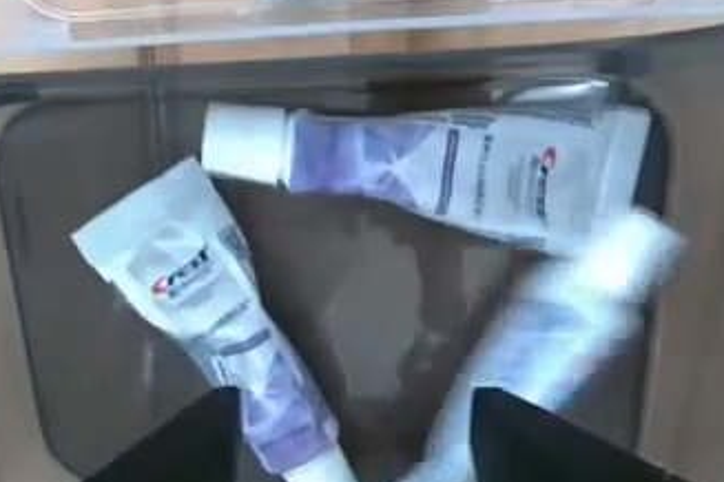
Question: Tell me the sideways distance I'd have to cover to line up with the small toothpaste tube located at 519,175. Use centimeters.
Answer: right 4.1

Question: Report the depth value at the small toothpaste tube located at 519,175. Use centimeters.
Answer: 16.4

Question: Seen from my wrist camera, is the small toothpaste tube located at 519,175 above or below my line, and how far? Use centimeters.
Answer: up 2.6

